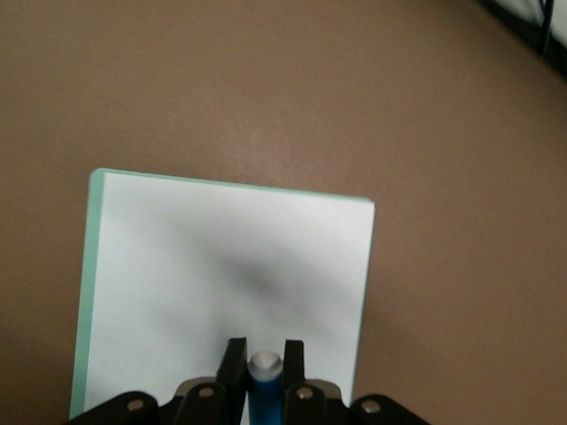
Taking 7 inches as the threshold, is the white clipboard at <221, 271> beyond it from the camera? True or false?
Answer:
True.
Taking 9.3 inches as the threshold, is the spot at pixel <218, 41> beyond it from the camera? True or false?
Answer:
True.
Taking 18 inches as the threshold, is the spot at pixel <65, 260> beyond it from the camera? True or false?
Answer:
False.
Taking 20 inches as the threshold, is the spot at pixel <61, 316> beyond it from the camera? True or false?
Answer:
False.
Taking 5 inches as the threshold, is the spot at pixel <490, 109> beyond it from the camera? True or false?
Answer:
True.
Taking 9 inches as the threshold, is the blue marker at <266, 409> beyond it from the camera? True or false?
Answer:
False.
